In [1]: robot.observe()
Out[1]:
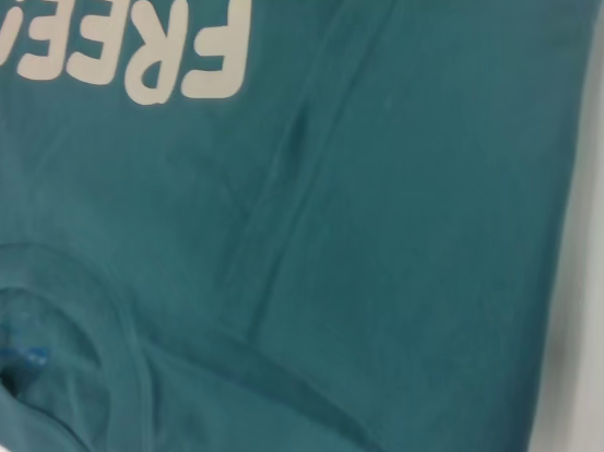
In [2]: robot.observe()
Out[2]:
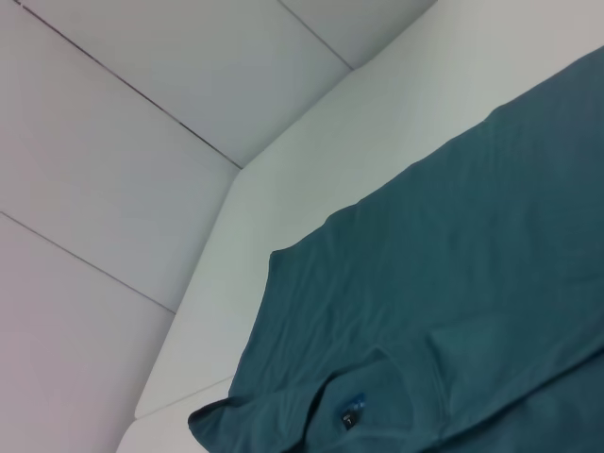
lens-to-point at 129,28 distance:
110.7 cm
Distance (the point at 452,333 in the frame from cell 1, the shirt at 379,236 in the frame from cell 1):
4.4 cm
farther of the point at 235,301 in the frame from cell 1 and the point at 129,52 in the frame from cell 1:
the point at 129,52 in the frame from cell 1
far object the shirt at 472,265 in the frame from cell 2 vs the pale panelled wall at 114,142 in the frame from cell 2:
the pale panelled wall
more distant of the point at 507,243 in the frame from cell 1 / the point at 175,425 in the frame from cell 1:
the point at 175,425 in the frame from cell 1
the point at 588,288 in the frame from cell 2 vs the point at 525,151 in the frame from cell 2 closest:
the point at 588,288 in the frame from cell 2
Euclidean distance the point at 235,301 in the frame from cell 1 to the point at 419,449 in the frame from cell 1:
9.3 cm
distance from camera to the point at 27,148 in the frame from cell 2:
104.4 cm
